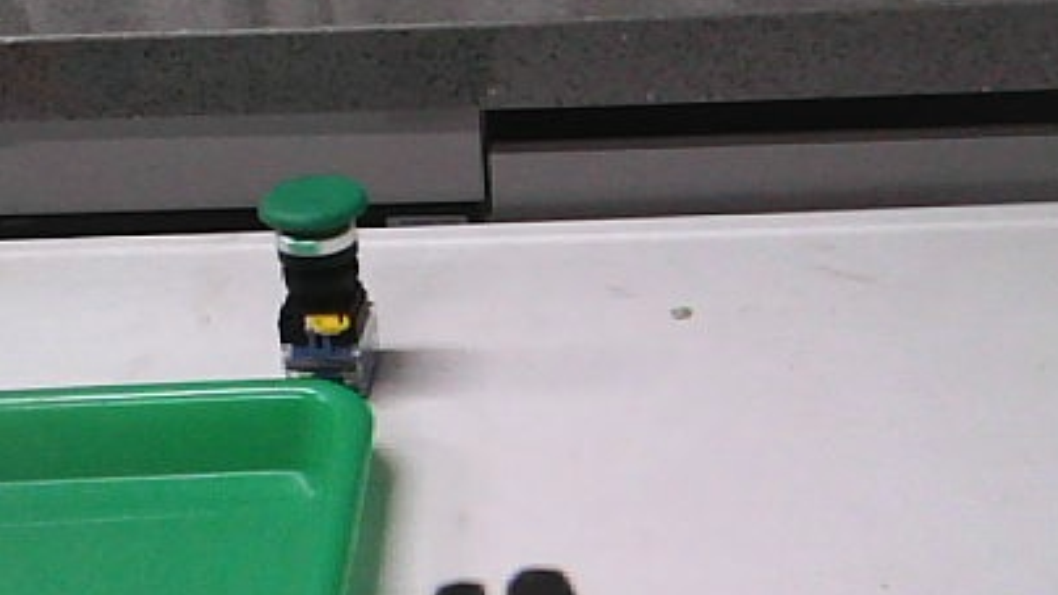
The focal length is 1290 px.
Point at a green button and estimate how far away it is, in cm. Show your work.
Pixel: (318, 203)
Edges: (260, 205), (365, 205)
Size in the image = 365 − 260 = 105 px
Actual size ≈ 3.7 cm
Distance = focal length × actual size ÷ size in the image = 1290 × 3.7 ÷ 105 = 45.5 cm
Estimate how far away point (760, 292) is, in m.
0.534
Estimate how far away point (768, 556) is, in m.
0.390
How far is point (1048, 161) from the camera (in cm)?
59.0
